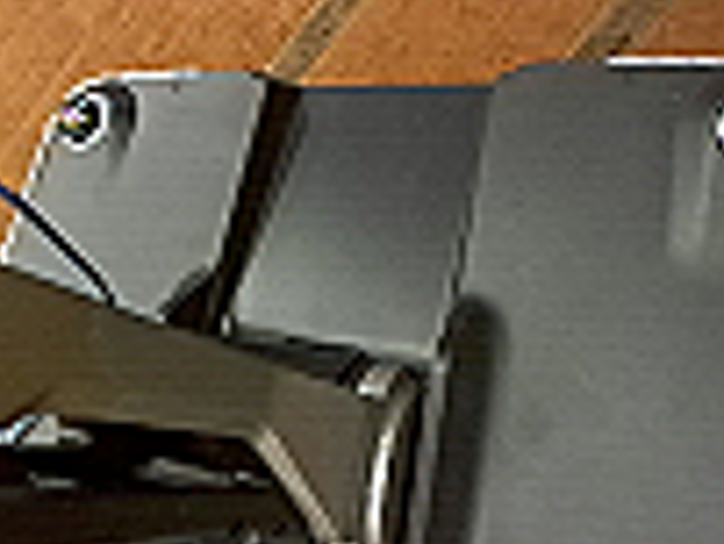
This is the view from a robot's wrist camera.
* **larger camera distance pixel column 376, row 146 or pixel column 591, row 189:** pixel column 376, row 146
* **nearer to lens (pixel column 25, row 318 / pixel column 448, row 139):** pixel column 25, row 318
* **pixel column 512, row 418 depth value (cm):** 39
